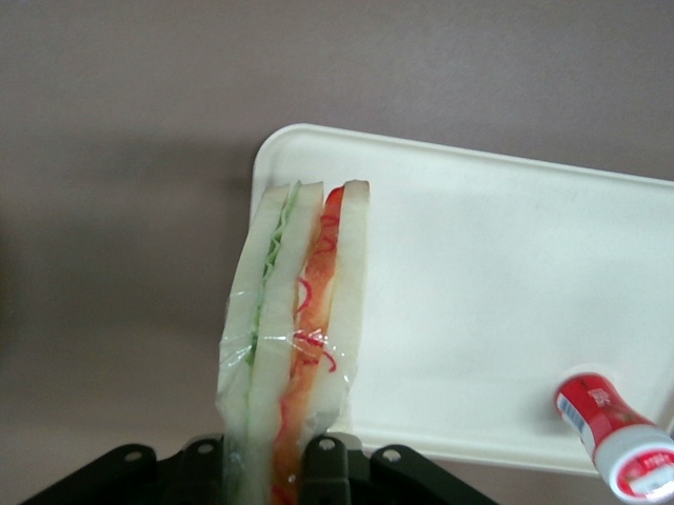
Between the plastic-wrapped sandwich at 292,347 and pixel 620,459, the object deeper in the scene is pixel 620,459.
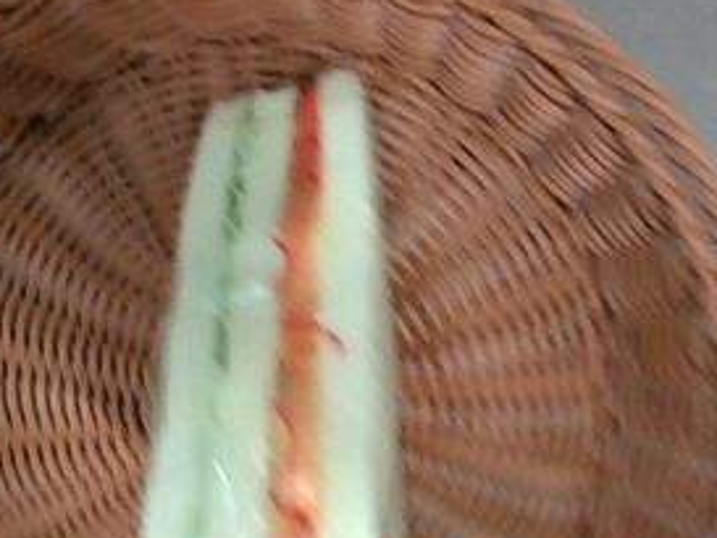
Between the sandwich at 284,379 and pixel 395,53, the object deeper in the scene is pixel 395,53.
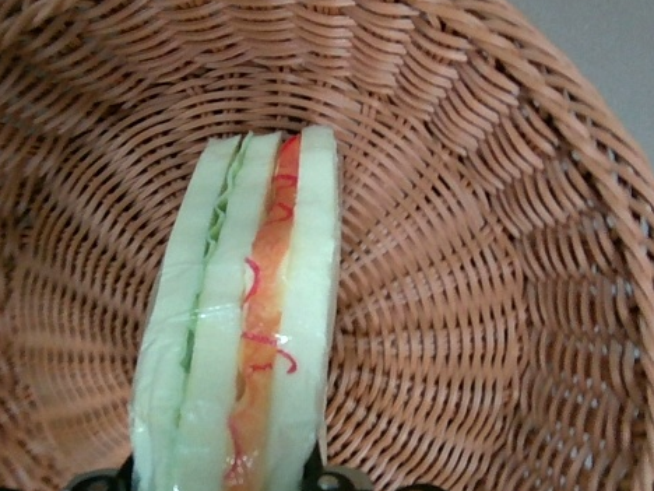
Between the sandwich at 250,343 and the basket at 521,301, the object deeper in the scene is the basket.
